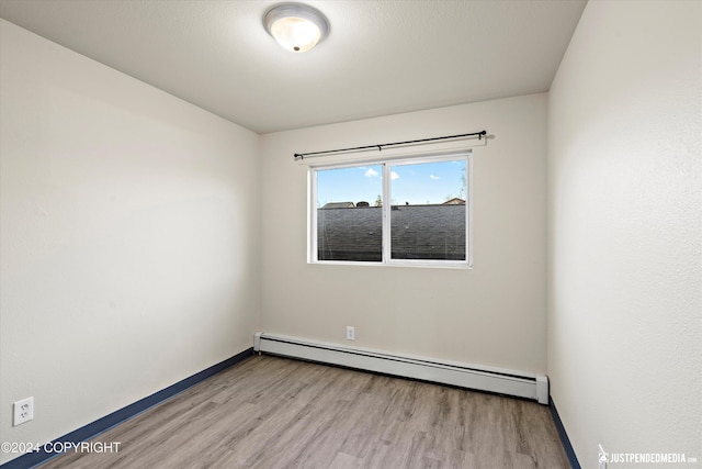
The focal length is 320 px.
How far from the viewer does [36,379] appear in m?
1.83

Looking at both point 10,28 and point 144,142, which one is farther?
point 144,142

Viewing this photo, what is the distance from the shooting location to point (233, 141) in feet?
10.9

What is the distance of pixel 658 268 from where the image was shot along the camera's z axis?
3.06 feet

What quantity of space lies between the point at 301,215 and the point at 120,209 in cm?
165

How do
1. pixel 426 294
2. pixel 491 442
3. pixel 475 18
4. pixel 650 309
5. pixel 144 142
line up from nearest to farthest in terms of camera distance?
pixel 650 309 → pixel 475 18 → pixel 491 442 → pixel 144 142 → pixel 426 294

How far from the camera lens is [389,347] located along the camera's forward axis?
3045mm

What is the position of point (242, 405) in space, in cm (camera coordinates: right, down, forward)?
(-84, 133, 247)

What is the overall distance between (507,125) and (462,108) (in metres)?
0.41

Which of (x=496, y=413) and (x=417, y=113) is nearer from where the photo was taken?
(x=496, y=413)

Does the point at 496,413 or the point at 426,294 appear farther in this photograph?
the point at 426,294

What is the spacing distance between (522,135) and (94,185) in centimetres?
320

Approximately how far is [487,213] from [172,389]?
9.90ft

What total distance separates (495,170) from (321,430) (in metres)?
2.42

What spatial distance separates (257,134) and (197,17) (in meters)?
1.99

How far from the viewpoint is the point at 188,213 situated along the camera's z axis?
2.80 meters

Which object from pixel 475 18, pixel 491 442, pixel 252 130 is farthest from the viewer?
pixel 252 130

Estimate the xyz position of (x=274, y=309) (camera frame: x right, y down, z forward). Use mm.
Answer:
(-863, 844, 3586)

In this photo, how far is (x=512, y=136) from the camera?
104 inches

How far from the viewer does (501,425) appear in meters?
2.20

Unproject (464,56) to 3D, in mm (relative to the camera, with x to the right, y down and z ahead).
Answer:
(738, -1155, 2061)

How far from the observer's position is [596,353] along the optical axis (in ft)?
4.65

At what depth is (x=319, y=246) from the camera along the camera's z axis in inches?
140
